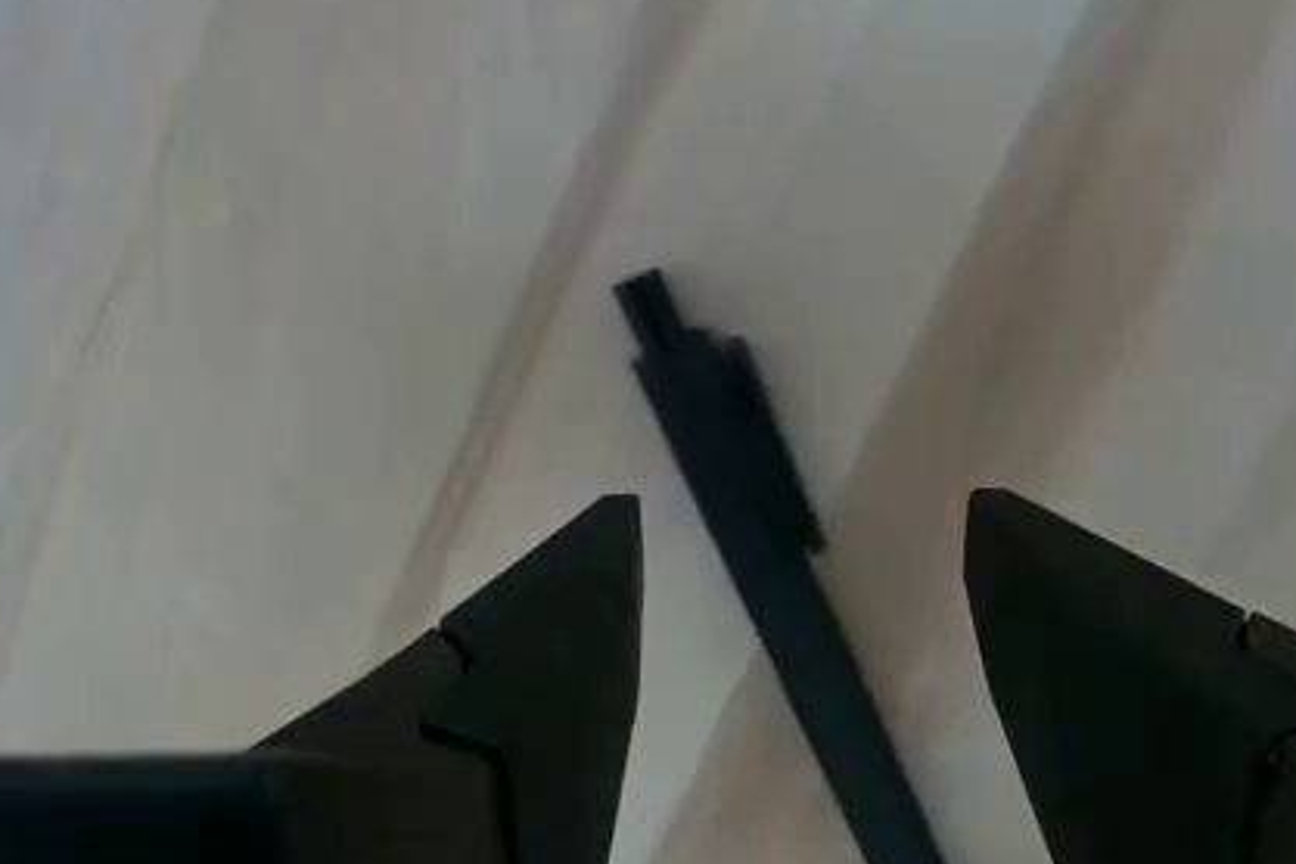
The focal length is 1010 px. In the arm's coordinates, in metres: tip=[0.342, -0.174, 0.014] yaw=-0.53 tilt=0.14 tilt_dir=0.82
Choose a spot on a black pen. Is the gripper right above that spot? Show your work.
Black pen: pixel (759, 526)
Where the gripper would land: (780, 469)
Error right in the image ≈ -0.003 m
Error up in the image ≈ -0.007 m
Image right, in the arm's axes = (cos(yaw), sin(yaw)) = (cos(-0.53), sin(-0.53)) = (0.863, -0.506)
Image up, in the arm's axes = (-sin(yaw), cos(yaw)) = (0.506, 0.863)
Move = error right · image right + error up · image up = -0.003 · (0.863, -0.506) + (-0.007) · (0.506, 0.863) = (-0.006, -0.005) m
New position = tip + move = (0.342, -0.174) + (-0.006, -0.005) = (0.336, -0.179) m
Length of the move = √((-0.006)² + (-0.005)²) = 0.008 m
Lined up (within 0.02 m)? 0.008 < 0.02, so yes
